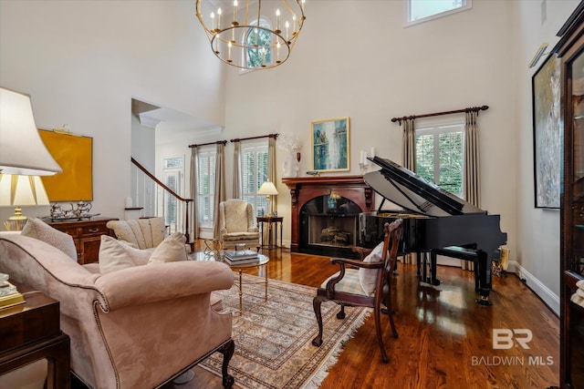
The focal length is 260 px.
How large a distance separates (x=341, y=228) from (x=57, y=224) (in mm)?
4553

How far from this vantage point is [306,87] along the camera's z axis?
5836mm

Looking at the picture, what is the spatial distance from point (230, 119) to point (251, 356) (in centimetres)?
591

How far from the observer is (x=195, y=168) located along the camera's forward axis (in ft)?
24.0

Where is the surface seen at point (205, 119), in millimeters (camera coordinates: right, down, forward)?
(-2064, -1791, 6266)

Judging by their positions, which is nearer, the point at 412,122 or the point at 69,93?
the point at 69,93

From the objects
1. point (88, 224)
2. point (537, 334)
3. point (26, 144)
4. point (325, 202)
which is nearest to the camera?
point (26, 144)

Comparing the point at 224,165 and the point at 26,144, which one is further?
the point at 224,165

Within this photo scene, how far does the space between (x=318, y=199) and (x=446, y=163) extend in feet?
7.93

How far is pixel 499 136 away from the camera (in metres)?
4.16

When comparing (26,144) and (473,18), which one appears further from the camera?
(473,18)

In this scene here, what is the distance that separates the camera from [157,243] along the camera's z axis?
12.7 feet

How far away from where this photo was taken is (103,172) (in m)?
4.21

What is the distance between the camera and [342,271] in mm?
2049

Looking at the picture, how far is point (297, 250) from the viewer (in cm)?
559

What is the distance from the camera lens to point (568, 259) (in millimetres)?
1345

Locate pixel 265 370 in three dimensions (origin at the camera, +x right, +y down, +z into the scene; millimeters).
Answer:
(-179, 1209, 1797)

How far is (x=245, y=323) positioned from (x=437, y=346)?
5.39 feet

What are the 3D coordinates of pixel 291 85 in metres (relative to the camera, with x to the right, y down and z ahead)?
(-0.01, -2.51, 6.00)

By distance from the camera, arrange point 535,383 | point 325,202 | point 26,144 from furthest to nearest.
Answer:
point 325,202 → point 535,383 → point 26,144

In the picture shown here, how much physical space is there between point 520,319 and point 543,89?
100 inches

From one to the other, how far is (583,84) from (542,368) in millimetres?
1850

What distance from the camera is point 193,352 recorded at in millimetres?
1395
